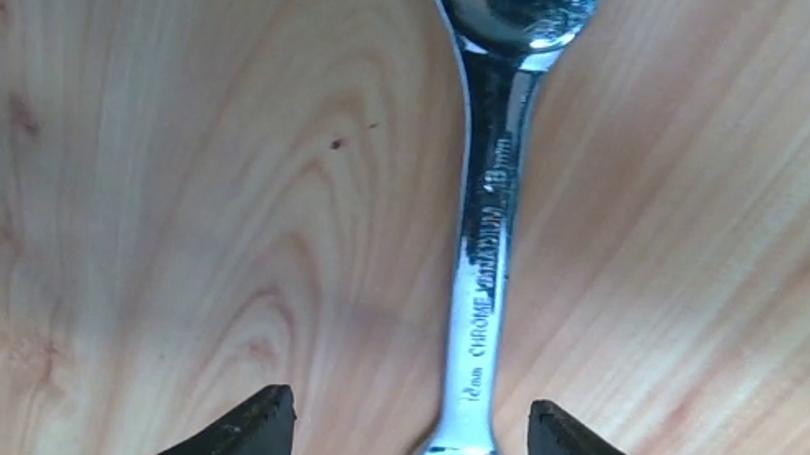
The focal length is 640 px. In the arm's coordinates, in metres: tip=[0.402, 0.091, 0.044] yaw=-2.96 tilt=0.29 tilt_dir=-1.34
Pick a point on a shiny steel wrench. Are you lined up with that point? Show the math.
Shiny steel wrench: pixel (511, 30)
Where the gripper would land: (412, 332)
Error right in the image: about 0.019 m
Error up in the image: about 0.077 m
Image right, in the arm's axes = (cos(yaw), sin(yaw)) = (cos(-2.96), sin(-2.96)) = (-0.984, -0.181)
Image up, in the arm's axes = (-sin(yaw), cos(yaw)) = (0.181, -0.984)
Move = error right * image right + error up * image up = 0.019 * (-0.984, -0.181) + 0.077 * (0.181, -0.984) = (-0.005, -0.079) m
Target = tip + move = (0.402, 0.091) + (-0.005, -0.079) = (0.397, 0.012) m
Length of the move = sqrt((-0.005)^2 + (-0.079)^2) = 0.079 m
Lined up (within 0.02 m)? 0.079 >= 0.02, so no
